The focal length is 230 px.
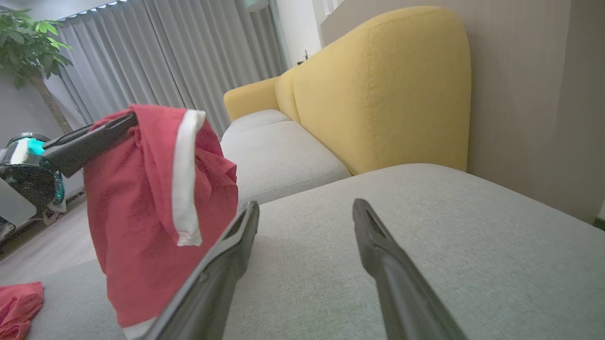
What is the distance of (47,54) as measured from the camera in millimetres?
2204

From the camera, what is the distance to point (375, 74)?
54.0cm

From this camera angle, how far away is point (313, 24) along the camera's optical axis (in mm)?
1656

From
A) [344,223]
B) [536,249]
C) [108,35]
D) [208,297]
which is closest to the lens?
[208,297]

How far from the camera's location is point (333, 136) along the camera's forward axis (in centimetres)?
85.5

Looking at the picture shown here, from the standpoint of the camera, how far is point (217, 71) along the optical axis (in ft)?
10.49

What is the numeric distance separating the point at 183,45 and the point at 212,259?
150.92 inches

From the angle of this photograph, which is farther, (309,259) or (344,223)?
(344,223)

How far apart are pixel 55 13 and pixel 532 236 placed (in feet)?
14.83

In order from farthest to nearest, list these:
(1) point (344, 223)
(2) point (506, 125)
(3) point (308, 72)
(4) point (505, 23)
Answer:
(3) point (308, 72)
(2) point (506, 125)
(4) point (505, 23)
(1) point (344, 223)

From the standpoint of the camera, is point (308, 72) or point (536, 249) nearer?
point (536, 249)

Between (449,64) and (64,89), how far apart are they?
428.3cm

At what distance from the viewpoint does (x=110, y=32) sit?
2.81 m

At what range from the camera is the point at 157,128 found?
210mm

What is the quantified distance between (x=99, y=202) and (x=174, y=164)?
8.5cm

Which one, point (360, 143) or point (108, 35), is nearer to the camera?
point (360, 143)

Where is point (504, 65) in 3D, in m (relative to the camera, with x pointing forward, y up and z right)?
(0.515, 0.284, 0.462)

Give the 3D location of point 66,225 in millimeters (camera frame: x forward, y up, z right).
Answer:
(1851, -307, -1954)

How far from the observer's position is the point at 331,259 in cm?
27.7

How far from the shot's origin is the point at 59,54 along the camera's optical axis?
227.6 cm

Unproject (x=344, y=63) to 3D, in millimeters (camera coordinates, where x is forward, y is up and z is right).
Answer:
(615, 334, 111)

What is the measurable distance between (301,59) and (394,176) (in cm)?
229.4

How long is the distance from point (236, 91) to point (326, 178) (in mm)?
2456
